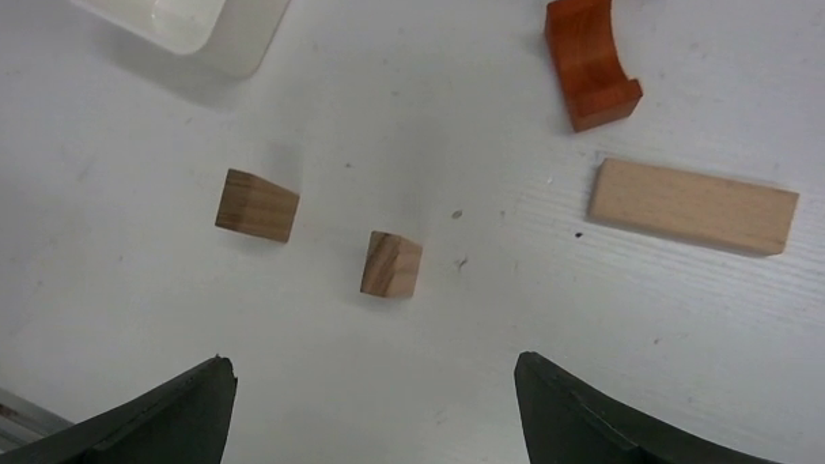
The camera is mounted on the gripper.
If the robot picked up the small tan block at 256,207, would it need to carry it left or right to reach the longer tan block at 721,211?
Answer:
right
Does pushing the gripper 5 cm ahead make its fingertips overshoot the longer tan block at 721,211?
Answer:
No.
